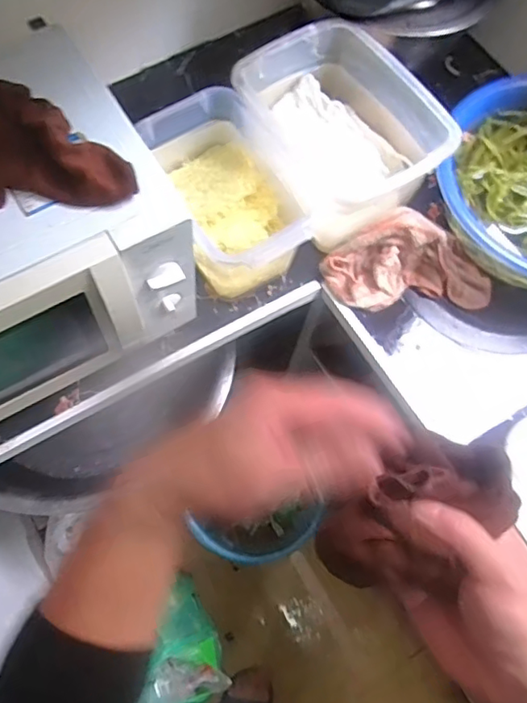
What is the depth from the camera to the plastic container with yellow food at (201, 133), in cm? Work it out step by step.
Edges: (180, 100), (271, 281)
Actual size across the line of sight ≈ 25.7 cm
Size in the image = √((271 - 180)² + (281 - 100)²) = 203 px
Focal length ≈ 570 px
Distance = focal length · actual size / size in the image = 570 · 25.7 / 203 = 72.2 cm
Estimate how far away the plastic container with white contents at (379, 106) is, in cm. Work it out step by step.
Edges: (295, 30), (401, 206)
Actual size across the line of sight ≈ 26.8 cm
Size in the image = √((401 - 295)² + (206 - 30)²) = 205 px
Distance = focal length · actual size / size in the image = 570 · 26.8 / 205 = 74.5 cm
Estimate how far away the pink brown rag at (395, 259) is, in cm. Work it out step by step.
Edges: (324, 280), (489, 277)
Actual size across the line of sight ≈ 21.8 cm
Size in the image = √((489 - 324)² + (280 - 277)²) = 165 px
Distance = focal length · actual size / size in the image = 570 · 21.8 / 165 = 75.3 cm
